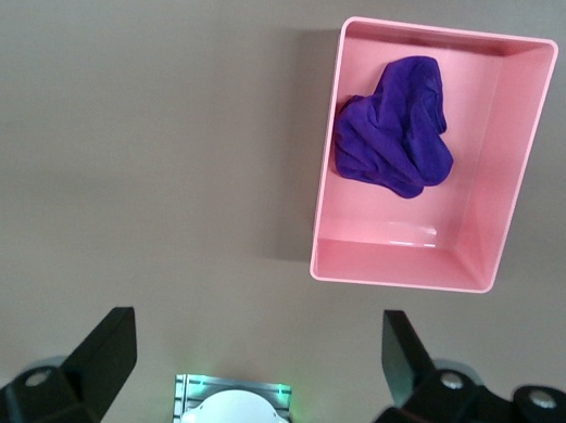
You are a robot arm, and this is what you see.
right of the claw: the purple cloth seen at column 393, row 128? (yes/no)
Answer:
yes
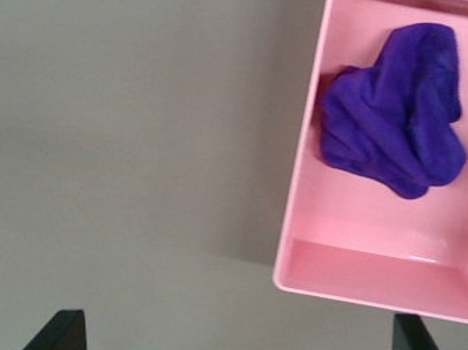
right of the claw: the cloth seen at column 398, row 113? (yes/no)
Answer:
yes
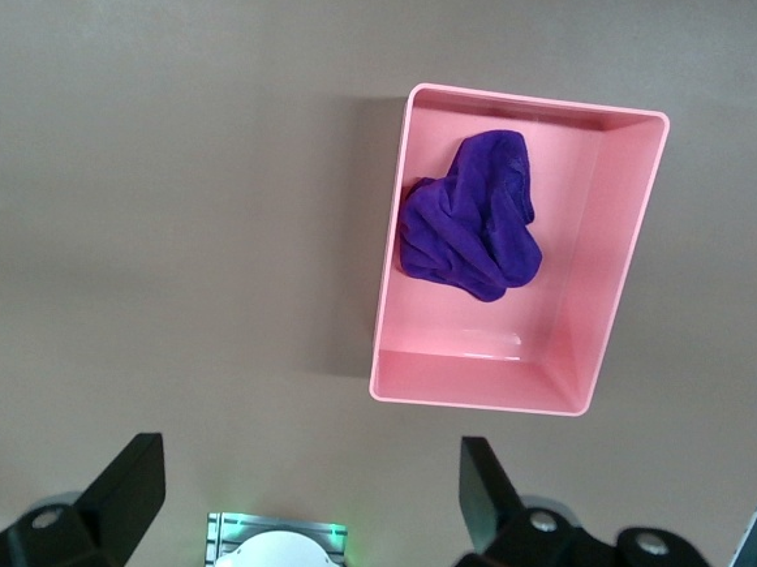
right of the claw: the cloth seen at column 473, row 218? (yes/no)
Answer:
yes
